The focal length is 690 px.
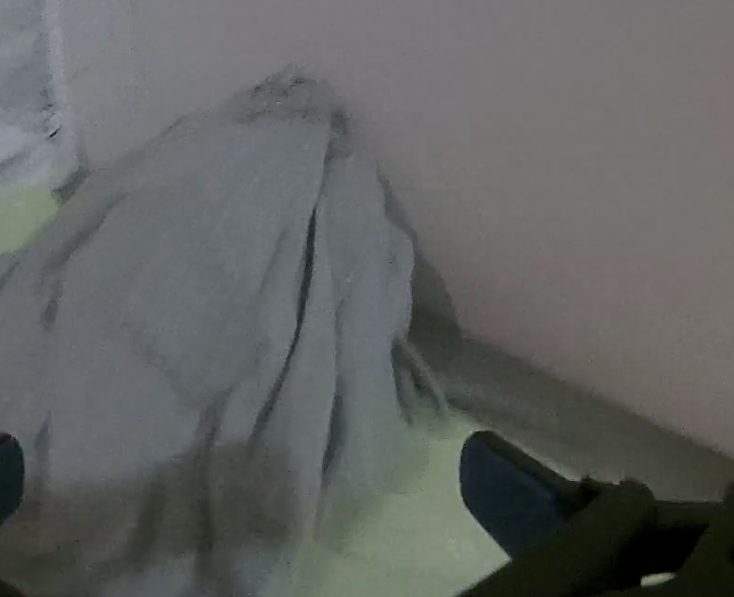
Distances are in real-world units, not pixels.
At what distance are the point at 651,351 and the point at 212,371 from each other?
17.5 centimetres

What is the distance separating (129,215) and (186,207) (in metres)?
0.021

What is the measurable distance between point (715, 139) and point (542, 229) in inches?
3.27

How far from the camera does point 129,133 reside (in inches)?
16.66

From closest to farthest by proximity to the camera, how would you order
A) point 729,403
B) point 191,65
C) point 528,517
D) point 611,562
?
point 611,562
point 528,517
point 729,403
point 191,65

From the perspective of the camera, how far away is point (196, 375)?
0.651 feet

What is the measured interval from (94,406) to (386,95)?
184 mm

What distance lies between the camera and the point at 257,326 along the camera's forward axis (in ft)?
0.680

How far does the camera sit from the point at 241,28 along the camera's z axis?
332 mm

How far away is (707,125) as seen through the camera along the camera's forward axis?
0.222m

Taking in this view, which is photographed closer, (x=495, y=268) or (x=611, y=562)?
(x=611, y=562)

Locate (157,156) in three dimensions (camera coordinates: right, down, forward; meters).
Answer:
(-0.079, -0.054, 0.252)

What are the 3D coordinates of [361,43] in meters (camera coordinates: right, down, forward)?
(0.000, -0.113, 0.295)

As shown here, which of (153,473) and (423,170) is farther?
(423,170)

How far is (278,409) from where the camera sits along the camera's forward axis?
19.5cm

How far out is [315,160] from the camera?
0.245m

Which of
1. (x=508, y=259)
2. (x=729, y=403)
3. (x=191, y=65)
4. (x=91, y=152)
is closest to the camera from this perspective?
(x=729, y=403)

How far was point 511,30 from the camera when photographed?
0.253 metres

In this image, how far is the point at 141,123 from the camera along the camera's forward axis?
41.2 cm

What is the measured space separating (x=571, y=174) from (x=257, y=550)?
0.591ft

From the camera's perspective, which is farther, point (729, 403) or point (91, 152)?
point (91, 152)

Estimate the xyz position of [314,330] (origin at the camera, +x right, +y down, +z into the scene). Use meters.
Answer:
(-0.016, 0.009, 0.207)

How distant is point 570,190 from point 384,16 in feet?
0.353
